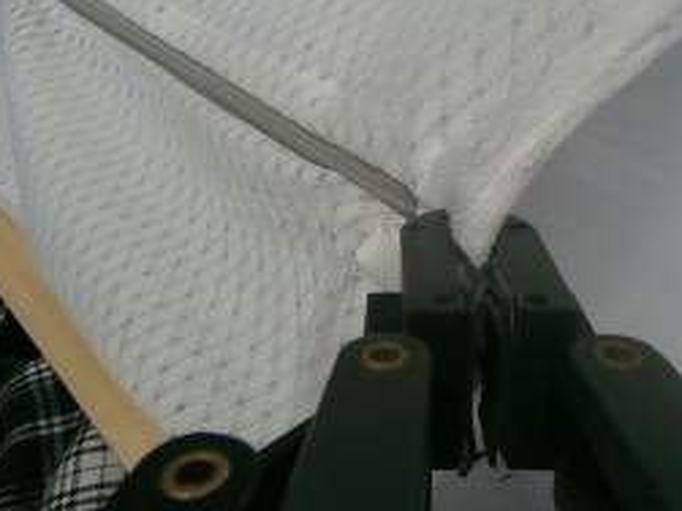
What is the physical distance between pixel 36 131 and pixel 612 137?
0.191 m

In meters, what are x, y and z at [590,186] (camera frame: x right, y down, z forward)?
(0.067, -0.018, 0.150)

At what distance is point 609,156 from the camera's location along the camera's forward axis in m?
0.149

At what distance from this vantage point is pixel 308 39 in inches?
7.33

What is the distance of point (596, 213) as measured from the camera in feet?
0.484

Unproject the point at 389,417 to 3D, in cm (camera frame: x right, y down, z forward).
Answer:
(0.5, 1.7, 6.2)

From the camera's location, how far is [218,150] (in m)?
0.192

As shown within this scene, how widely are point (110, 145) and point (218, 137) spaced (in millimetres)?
44

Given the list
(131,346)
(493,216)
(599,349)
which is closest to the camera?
(599,349)

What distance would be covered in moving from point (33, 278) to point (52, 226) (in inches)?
2.24

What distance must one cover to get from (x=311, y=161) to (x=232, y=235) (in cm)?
3.3

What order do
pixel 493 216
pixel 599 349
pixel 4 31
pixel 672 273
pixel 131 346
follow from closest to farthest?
pixel 599 349, pixel 493 216, pixel 672 273, pixel 131 346, pixel 4 31

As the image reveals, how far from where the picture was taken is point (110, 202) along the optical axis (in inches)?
7.98

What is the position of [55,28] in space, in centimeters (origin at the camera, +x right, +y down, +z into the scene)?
(-10.7, -8.7, 23.4)

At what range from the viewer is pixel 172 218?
0.638ft

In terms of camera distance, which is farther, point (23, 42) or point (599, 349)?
point (23, 42)

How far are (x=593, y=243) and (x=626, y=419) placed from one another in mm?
97

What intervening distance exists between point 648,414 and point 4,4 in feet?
0.912

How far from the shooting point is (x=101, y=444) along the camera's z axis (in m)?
0.255

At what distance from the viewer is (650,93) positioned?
0.148 m

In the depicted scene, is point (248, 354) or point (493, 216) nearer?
point (493, 216)

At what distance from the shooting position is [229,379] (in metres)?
0.168

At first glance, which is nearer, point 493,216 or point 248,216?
point 493,216
